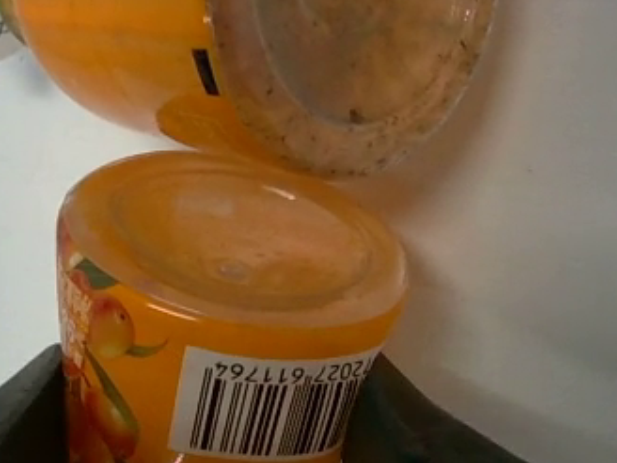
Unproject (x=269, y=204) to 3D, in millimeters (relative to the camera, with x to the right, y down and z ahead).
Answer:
(-7, -5, 134)

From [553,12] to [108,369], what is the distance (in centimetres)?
10.3

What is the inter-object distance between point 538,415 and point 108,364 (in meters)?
0.09

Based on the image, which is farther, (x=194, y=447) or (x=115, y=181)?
(x=115, y=181)

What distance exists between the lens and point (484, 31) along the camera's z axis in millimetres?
131

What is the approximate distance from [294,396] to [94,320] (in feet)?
0.10

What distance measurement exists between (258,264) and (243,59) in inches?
1.30

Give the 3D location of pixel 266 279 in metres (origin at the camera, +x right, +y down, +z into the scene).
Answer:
(-0.007, 0.007, 0.113)

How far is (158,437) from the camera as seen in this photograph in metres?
0.11

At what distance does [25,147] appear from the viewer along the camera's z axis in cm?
23.8

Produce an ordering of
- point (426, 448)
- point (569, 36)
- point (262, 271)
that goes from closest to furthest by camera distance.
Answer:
point (426, 448) < point (262, 271) < point (569, 36)

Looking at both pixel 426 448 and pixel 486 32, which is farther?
pixel 486 32

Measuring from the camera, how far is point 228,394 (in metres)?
0.10

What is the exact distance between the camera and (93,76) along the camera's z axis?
12.6cm

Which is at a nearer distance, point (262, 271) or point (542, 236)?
point (262, 271)

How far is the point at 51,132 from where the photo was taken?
230mm

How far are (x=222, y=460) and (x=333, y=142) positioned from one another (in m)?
0.05

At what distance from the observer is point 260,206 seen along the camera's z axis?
13.3 cm

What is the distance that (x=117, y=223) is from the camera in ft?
0.39

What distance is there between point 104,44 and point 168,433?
0.06 m

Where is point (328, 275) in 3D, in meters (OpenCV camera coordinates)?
(0.003, 0.007, 0.118)

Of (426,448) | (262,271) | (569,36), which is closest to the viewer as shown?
(426,448)

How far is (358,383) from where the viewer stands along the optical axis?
0.380 feet
